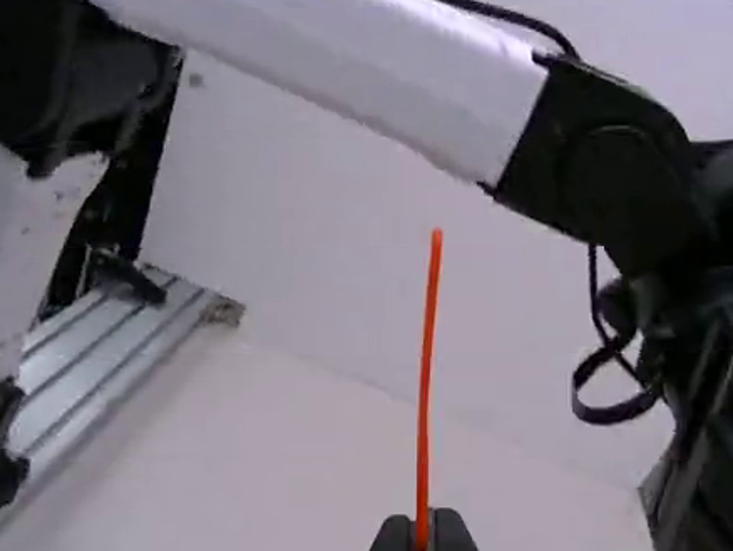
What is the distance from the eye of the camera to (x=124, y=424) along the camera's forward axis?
0.70 meters

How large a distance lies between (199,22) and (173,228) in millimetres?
664

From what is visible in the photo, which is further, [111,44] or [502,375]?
[502,375]

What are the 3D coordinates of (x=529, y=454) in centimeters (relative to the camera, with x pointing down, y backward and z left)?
(25.2, -89.8, -23.0)

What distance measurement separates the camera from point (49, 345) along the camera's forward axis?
27.94 inches

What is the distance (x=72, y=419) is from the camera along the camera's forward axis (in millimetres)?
633

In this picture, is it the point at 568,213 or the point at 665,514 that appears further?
the point at 568,213

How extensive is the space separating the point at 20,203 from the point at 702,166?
0.991 ft

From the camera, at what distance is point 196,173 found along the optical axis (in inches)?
33.74

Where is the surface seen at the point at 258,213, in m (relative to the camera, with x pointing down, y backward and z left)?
(-0.078, -0.860, 0.136)

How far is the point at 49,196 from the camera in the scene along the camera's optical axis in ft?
1.10

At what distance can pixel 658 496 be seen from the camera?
216mm

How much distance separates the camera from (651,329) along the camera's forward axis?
0.792ft

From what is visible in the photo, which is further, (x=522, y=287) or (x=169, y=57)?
(x=522, y=287)

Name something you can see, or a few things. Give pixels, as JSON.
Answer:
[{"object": "thin strand", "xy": [427, 377]}]

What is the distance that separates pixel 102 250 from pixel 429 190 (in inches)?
16.45

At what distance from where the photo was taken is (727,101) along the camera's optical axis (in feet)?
2.31

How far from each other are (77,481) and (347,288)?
1.288 ft
